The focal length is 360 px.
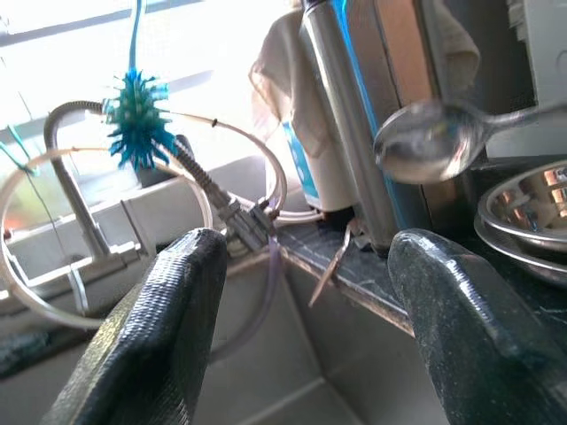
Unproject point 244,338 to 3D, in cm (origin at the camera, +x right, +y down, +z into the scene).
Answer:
(-5.9, 17.6, 48.6)

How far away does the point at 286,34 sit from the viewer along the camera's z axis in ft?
1.274

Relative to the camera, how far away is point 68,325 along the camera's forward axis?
1.307 feet

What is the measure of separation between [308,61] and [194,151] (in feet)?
0.770

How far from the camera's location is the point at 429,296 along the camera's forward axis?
0.078m

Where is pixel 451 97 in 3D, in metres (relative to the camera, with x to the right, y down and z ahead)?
(0.151, -0.105, 0.319)

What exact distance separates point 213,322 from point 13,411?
48.4cm

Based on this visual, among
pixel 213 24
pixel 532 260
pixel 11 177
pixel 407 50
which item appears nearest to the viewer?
pixel 532 260

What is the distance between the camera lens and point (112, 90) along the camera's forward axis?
1.013 feet

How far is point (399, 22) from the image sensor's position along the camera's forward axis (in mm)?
292

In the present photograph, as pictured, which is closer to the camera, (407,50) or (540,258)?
(540,258)

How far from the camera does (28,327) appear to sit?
427mm

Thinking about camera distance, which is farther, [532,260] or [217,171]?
[217,171]

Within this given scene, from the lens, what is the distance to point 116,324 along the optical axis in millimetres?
59

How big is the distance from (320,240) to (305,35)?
232 millimetres

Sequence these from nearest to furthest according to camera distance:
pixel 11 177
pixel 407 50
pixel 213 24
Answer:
pixel 407 50, pixel 11 177, pixel 213 24

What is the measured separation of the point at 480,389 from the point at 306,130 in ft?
1.129

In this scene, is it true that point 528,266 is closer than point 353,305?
Yes

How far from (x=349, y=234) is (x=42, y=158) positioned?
0.366 m

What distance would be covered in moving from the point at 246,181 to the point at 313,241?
0.478 feet

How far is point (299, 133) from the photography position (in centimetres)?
38.8

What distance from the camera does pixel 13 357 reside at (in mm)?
402

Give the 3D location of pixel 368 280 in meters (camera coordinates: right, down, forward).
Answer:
(0.073, 0.061, 0.311)
